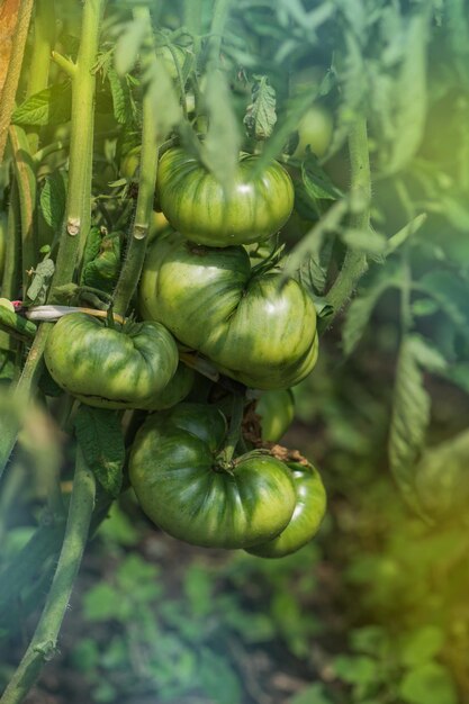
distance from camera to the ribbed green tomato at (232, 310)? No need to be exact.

about 78 centimeters

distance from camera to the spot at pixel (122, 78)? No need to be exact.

about 77 centimeters

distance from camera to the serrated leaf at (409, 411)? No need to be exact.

about 84 centimeters

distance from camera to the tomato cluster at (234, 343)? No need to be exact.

about 77 centimeters

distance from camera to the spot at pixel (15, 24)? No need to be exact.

about 77 centimeters

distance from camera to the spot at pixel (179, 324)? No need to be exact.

about 78 centimeters

